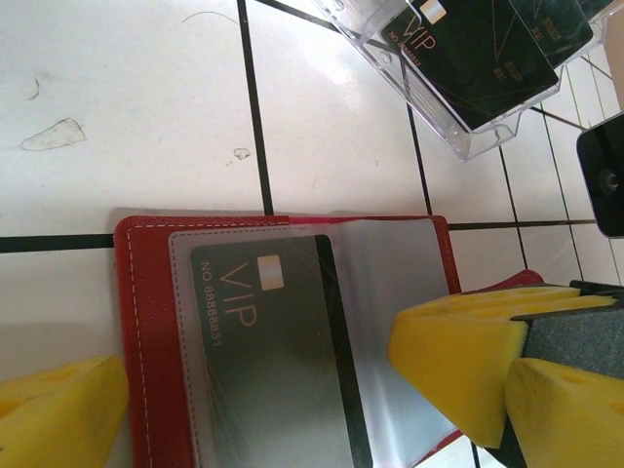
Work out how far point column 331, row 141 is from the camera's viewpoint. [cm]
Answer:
Roughly 16.9 cm.
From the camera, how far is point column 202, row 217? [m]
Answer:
Roughly 0.120 m.
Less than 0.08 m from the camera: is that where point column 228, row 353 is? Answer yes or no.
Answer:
No.
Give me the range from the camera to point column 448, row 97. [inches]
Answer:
Roughly 8.8 in.
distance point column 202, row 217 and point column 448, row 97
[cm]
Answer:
Roughly 17.0 cm.
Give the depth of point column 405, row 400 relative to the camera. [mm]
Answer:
Roughly 149 mm.
